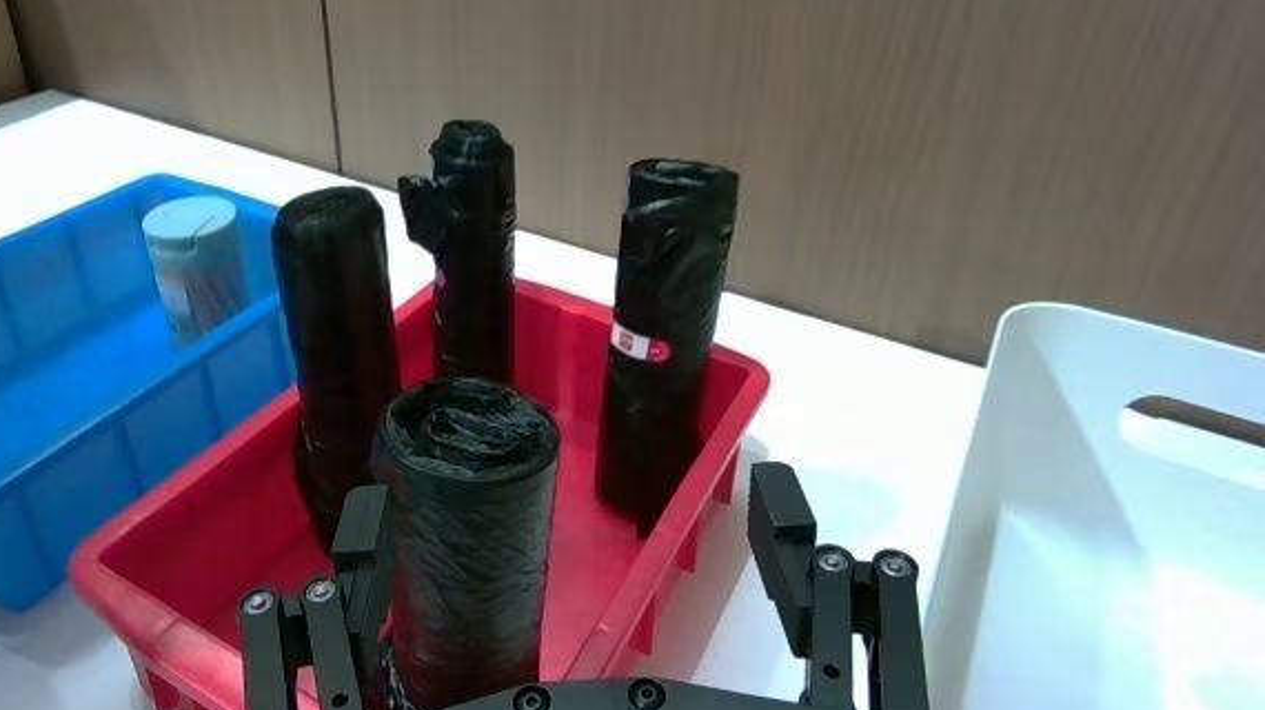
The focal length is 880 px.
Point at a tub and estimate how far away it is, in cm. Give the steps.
Location: (189, 262)
Edge pixels: (154, 277), (240, 257)
Size in the image = √((240 − 154)² + (277 − 257)²) = 88 px
True size ≈ 4.6 cm
Distance from the camera = focal length × true size ÷ size in the image = 880 × 4.6 ÷ 88 = 46.0 cm
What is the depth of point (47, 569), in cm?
35.8
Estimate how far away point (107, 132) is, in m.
0.801
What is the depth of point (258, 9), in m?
0.702
